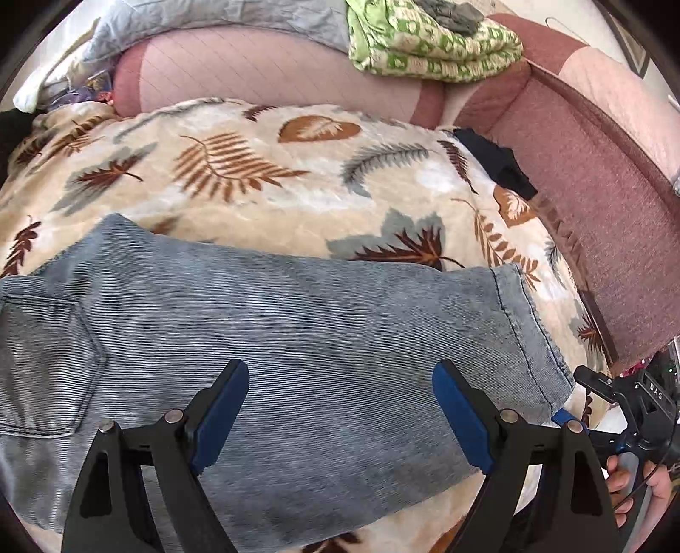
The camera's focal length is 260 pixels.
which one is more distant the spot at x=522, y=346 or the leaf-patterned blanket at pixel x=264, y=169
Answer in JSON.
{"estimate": "leaf-patterned blanket at pixel x=264, y=169"}
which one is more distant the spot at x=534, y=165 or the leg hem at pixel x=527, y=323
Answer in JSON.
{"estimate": "spot at x=534, y=165"}
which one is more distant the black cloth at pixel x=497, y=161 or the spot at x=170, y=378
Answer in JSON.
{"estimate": "black cloth at pixel x=497, y=161"}
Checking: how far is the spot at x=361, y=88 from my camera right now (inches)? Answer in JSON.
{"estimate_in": 16.7}
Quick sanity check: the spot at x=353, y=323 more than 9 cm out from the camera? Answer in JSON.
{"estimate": true}
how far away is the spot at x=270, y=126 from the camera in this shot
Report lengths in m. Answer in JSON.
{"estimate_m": 0.322}
